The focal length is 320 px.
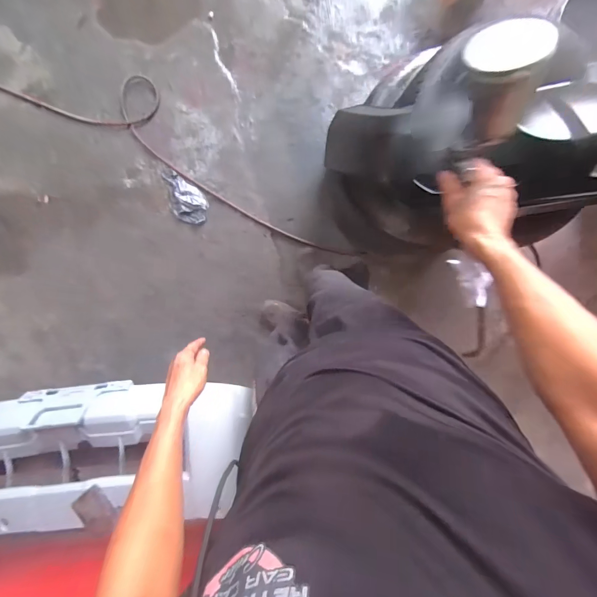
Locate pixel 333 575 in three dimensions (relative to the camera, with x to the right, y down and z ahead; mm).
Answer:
(19, 149, 174)

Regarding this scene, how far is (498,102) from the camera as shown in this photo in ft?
1.375

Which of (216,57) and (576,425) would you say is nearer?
(576,425)

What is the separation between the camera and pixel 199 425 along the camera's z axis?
0.838 metres

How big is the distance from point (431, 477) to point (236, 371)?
3.726ft

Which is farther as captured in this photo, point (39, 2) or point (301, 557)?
point (39, 2)

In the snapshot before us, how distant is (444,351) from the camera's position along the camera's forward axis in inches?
17.86

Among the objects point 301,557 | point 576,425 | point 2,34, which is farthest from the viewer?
point 2,34

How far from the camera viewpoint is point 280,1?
1.213 m

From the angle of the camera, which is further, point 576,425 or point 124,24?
point 124,24

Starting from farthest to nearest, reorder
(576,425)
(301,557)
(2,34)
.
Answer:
1. (2,34)
2. (576,425)
3. (301,557)

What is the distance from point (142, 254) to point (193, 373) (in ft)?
2.820

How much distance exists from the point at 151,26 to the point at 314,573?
1.809m

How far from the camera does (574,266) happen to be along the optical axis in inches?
49.08

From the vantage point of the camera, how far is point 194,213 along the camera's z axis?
1.269 metres

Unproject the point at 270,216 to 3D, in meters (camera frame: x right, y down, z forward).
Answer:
(-0.112, -0.323, 1.263)

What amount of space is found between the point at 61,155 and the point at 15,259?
17.18 inches

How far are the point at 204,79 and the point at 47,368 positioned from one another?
1369mm

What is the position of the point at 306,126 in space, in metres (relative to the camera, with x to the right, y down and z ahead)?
(0.030, -0.666, 1.247)

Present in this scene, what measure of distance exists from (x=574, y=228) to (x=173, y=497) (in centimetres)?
151.6

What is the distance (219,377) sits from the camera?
4.122 feet

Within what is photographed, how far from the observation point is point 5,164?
1.212 m

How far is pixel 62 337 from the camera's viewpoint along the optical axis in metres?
1.393
